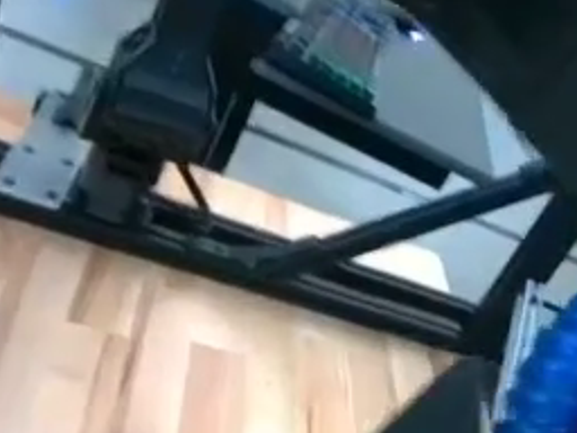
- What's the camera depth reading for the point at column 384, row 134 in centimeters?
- 95.4 cm
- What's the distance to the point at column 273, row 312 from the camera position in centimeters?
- 65.1 cm
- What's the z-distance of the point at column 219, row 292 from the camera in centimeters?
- 64.3 cm
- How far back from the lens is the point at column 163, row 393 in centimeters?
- 52.9 cm
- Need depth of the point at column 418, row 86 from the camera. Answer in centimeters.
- 115.0 cm
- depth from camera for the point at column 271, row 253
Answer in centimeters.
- 65.6 cm
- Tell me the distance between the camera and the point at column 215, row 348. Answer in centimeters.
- 58.5 cm
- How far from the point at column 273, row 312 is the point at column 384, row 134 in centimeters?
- 38.3 cm
